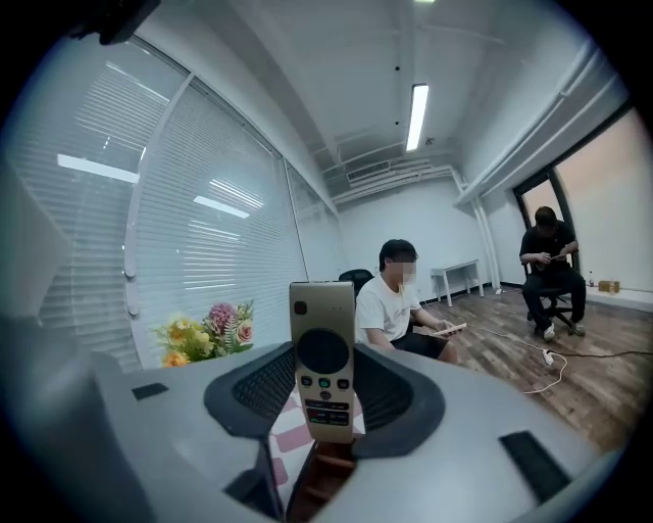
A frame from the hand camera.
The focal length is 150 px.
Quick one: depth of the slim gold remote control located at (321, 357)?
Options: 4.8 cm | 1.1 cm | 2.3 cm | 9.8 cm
9.8 cm
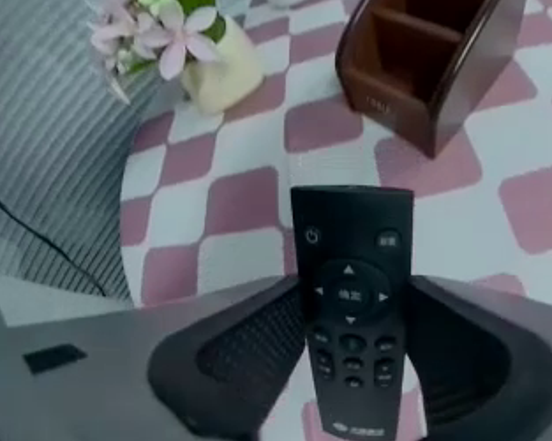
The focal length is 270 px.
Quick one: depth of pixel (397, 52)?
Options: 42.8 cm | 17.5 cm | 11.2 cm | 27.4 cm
17.5 cm
